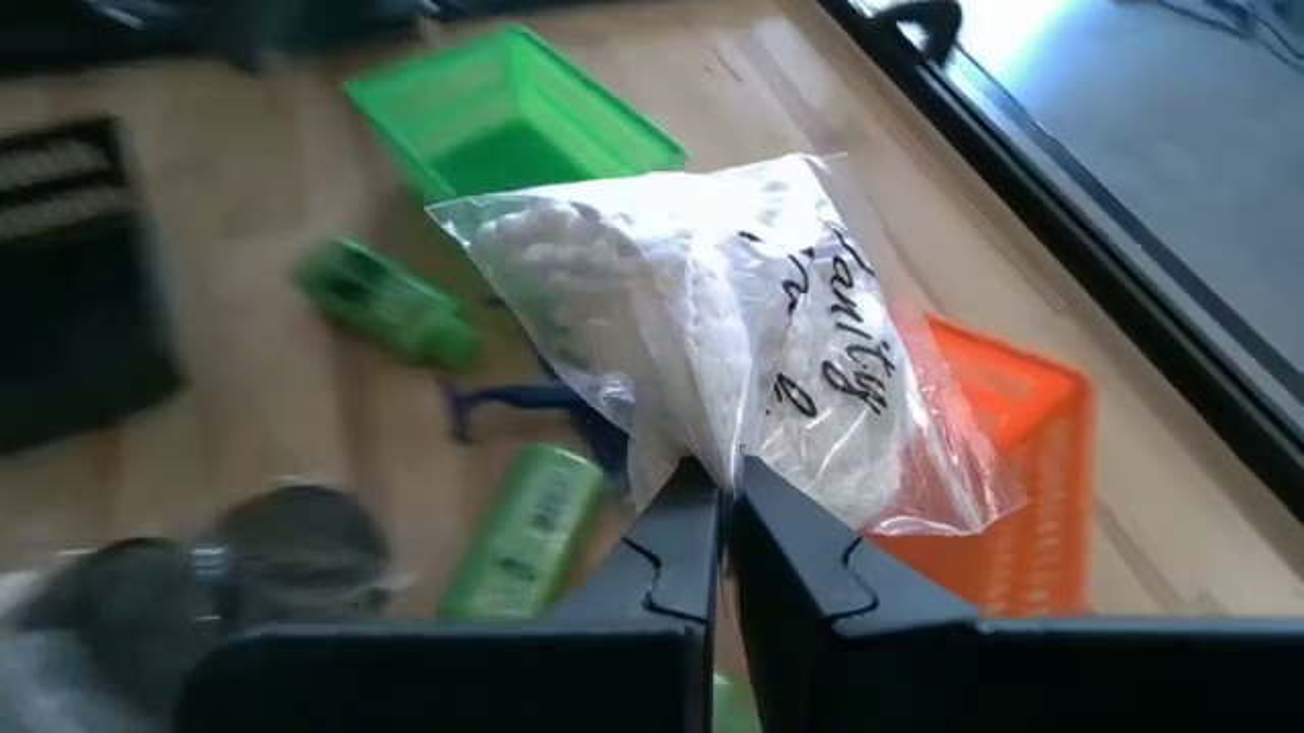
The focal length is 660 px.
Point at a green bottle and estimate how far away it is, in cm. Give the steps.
Position in the image: (359, 286)
Edges: (306, 254), (477, 357)
Size in the image = √((477 - 306)² + (357 - 254)²) = 200 px
Real size ≈ 9.9 cm
Depth = focal length · real size / size in the image = 660 · 9.9 / 200 = 32.7 cm
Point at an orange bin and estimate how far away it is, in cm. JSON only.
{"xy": [1011, 569], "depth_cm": 26.3}
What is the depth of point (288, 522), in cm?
25.7
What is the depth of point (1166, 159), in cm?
191.1
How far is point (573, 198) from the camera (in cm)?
12.1
